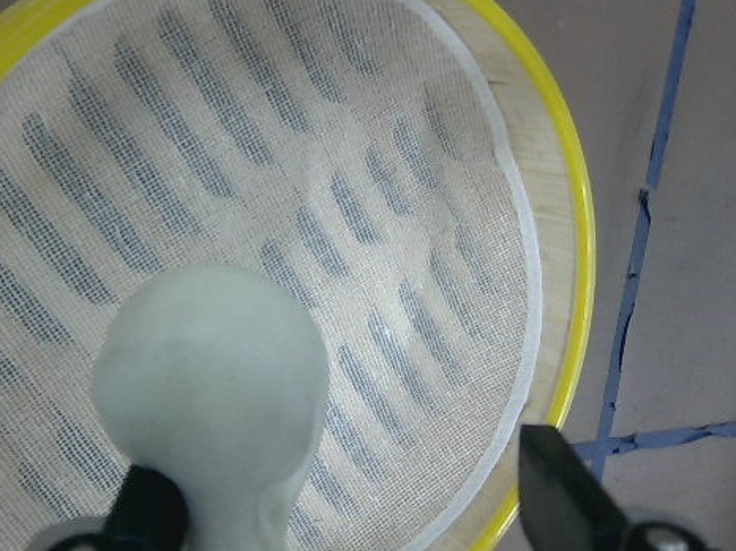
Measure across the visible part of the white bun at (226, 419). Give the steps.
Real size ≈ 5.7 cm
Opposite edges: (100, 419), (324, 419)
Apparent size = 324 - 100 = 224 px
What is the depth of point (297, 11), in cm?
22.1
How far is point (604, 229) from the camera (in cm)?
34.0
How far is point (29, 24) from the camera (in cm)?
16.3
